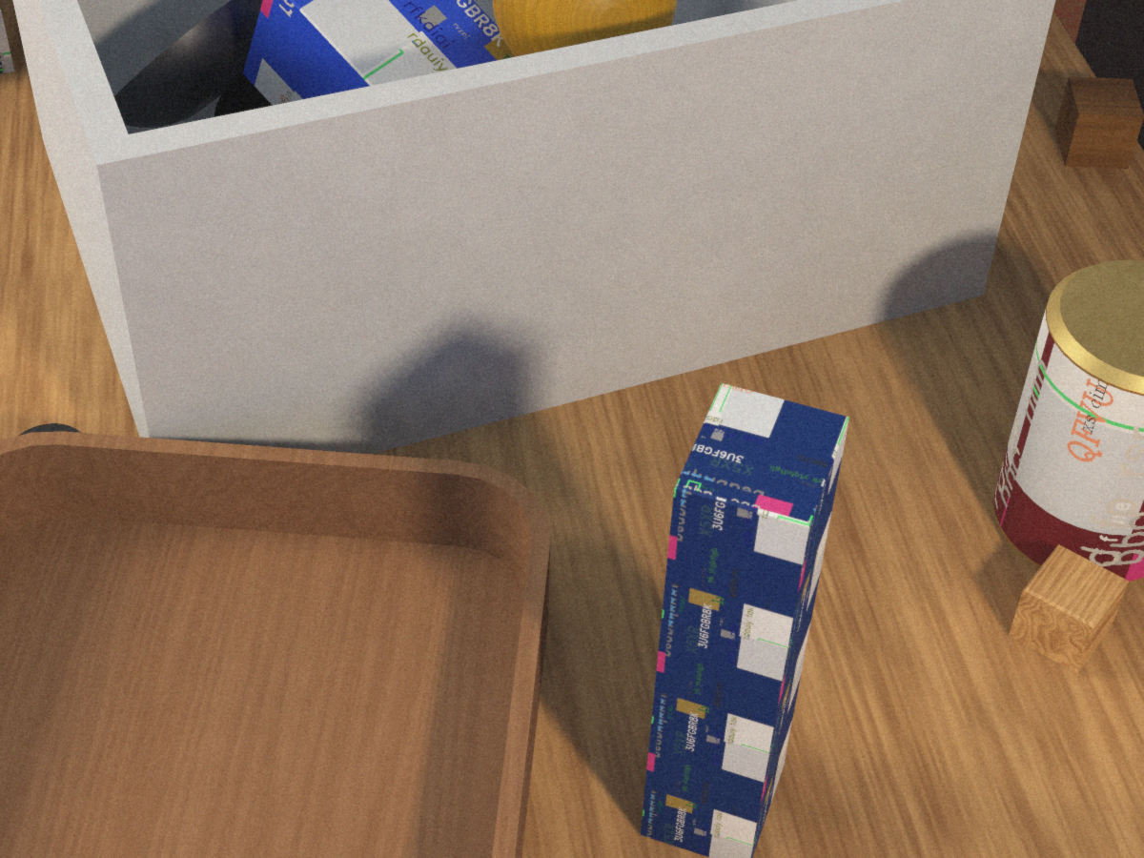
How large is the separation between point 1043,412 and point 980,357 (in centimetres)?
13.3

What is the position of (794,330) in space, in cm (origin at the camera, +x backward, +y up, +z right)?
(-80.8, 4.3, 9.8)

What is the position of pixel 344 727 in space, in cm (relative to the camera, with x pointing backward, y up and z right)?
(-65.8, -10.7, -8.2)

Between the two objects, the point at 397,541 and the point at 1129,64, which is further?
the point at 1129,64

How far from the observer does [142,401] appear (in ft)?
2.273

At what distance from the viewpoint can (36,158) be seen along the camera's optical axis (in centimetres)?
89.5

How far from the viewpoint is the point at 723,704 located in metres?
0.567

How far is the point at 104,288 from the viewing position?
73.9cm

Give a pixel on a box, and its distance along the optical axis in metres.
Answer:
[737, 617], 0.536 metres

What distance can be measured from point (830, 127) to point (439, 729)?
0.283m

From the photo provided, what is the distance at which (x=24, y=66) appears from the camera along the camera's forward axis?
0.950 meters

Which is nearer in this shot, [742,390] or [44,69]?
[742,390]

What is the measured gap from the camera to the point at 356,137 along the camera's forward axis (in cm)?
64.7

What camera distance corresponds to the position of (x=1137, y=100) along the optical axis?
2.951 feet

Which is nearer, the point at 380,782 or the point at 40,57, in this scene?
the point at 380,782

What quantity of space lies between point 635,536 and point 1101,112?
344 millimetres

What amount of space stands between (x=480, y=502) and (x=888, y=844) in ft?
0.644

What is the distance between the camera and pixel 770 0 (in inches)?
37.06

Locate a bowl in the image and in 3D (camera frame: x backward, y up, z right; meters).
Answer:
(192, 69), at (-0.786, 0.154, -0.163)
